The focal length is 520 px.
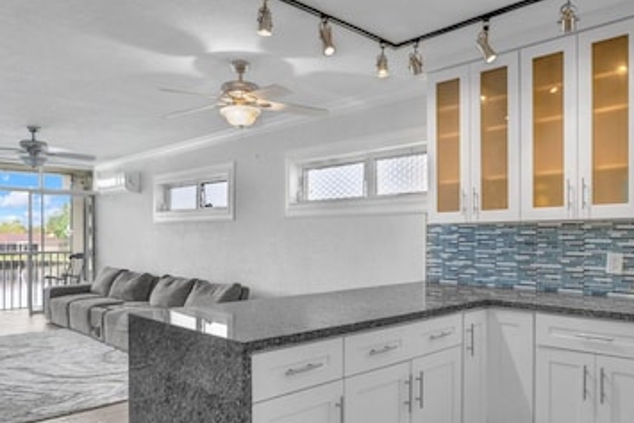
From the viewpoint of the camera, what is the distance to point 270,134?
5.48m

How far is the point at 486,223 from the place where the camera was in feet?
11.4

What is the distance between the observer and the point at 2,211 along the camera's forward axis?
883cm

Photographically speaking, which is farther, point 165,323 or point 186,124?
point 186,124

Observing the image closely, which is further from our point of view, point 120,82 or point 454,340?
point 120,82

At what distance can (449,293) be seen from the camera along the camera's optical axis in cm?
309

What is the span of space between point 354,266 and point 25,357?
3582 mm

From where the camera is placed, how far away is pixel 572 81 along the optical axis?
291 cm

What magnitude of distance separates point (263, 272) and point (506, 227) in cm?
284

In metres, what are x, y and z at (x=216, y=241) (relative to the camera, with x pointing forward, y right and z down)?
(6.24, -1.18, 0.38)

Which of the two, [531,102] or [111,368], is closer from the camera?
[531,102]

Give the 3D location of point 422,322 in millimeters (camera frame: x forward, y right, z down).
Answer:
(2437, 511, 537)

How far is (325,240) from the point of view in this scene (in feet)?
15.8

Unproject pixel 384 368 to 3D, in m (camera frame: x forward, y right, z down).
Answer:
(2.22, 0.30, 0.70)

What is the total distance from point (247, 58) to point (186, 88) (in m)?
0.96

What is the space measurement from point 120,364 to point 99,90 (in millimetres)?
2558

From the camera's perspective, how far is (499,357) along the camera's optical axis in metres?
2.83

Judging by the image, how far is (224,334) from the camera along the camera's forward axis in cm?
183

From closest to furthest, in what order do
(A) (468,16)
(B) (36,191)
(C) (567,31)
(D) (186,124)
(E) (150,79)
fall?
(C) (567,31), (A) (468,16), (E) (150,79), (D) (186,124), (B) (36,191)

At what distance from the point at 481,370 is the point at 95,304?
17.3ft

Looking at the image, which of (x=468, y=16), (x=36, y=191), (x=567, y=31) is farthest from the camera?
(x=36, y=191)

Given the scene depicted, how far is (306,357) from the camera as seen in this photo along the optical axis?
191 centimetres

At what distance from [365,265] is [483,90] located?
1787mm
